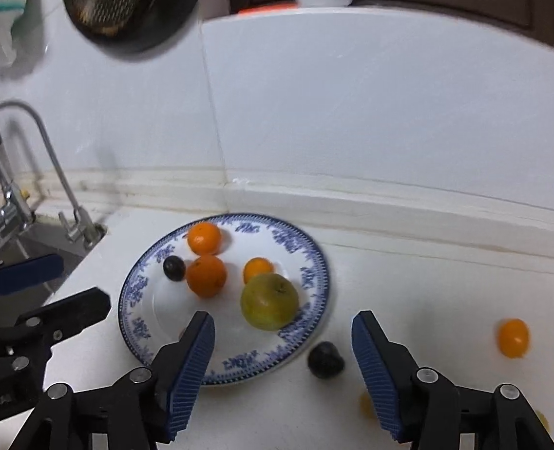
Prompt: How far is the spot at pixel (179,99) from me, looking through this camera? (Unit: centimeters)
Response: ~33.0 cm

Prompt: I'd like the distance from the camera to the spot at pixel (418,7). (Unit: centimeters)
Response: ~23.6 cm

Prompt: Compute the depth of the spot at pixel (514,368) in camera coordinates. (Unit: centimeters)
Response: ~18.4 cm

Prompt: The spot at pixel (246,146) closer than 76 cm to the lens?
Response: yes

